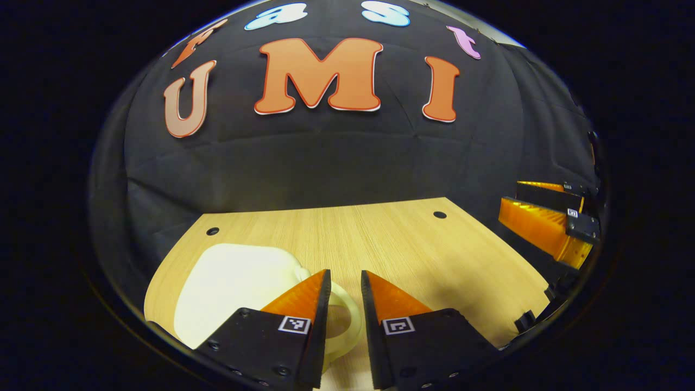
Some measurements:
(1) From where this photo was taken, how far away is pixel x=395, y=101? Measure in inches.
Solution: ~17.9in
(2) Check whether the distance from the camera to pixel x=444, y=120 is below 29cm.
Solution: nope
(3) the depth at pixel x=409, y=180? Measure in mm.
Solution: ~648mm
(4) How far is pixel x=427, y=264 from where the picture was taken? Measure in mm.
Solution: ~387mm
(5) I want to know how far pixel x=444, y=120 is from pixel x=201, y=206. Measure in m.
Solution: ~1.027m
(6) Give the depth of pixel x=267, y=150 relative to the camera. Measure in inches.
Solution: ~19.6in
